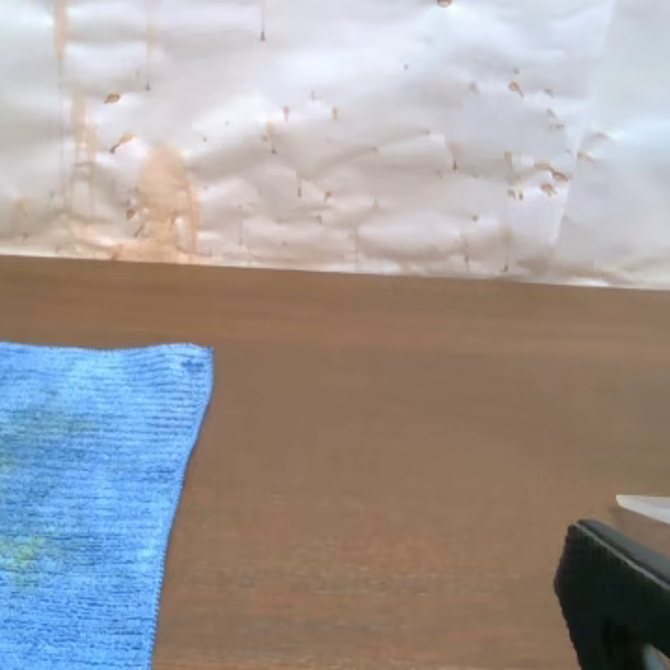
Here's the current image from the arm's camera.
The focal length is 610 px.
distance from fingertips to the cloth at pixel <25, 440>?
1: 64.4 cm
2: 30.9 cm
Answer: 2
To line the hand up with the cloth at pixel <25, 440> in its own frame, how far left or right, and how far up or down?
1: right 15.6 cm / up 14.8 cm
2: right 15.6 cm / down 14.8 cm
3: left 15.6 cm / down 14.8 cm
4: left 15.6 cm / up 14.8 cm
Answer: 3
